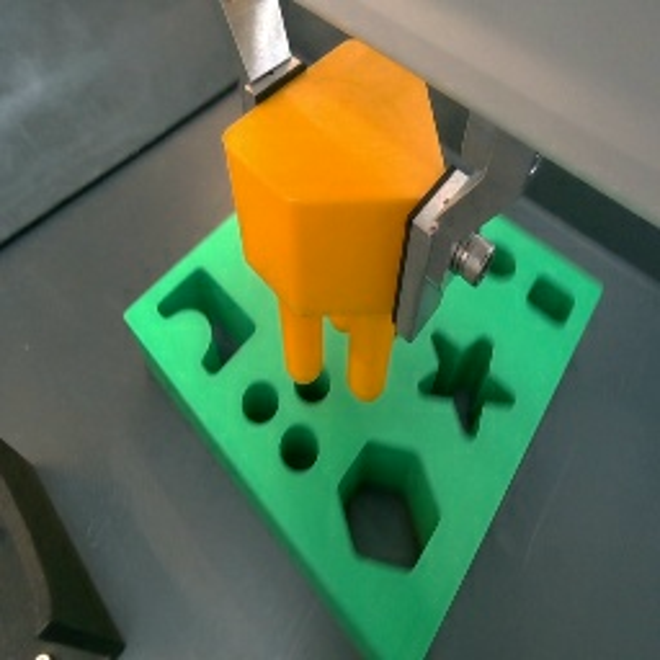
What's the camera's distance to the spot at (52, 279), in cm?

Looks like 34.3 cm.

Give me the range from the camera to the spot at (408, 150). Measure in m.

Depth: 0.119 m.

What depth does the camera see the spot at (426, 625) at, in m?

0.183 m, roughly.

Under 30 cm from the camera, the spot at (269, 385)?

yes

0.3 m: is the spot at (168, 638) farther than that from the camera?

no

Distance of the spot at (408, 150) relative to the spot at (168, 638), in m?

0.231 m or so.

